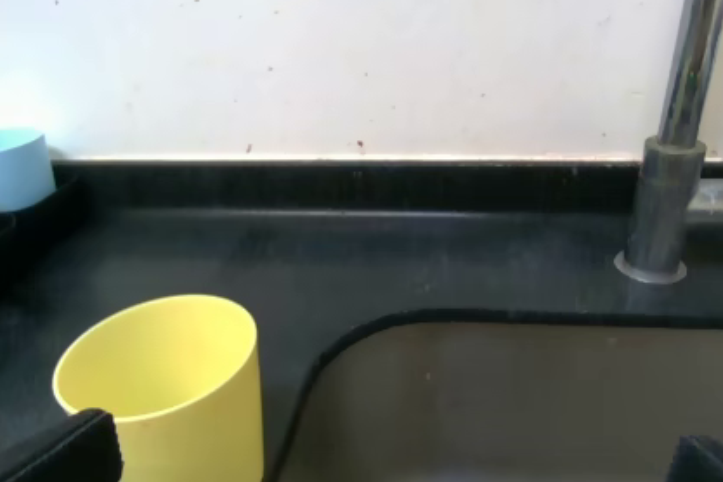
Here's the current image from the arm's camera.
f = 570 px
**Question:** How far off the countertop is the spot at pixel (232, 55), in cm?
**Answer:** It's 13.3 cm up.

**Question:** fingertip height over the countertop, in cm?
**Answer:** I'd estimate 14.9 cm.

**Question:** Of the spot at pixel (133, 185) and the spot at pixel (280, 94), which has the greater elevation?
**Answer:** It's the spot at pixel (280, 94).

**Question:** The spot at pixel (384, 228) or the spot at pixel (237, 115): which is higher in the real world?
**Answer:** It's the spot at pixel (237, 115).

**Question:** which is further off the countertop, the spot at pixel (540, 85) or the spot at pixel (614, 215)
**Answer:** It's the spot at pixel (540, 85).

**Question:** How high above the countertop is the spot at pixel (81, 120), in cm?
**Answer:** It's 8.0 cm up.

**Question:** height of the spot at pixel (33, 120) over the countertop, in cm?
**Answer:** Its height is 8.1 cm.

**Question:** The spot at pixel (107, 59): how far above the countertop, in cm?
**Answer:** Its height is 13.2 cm.

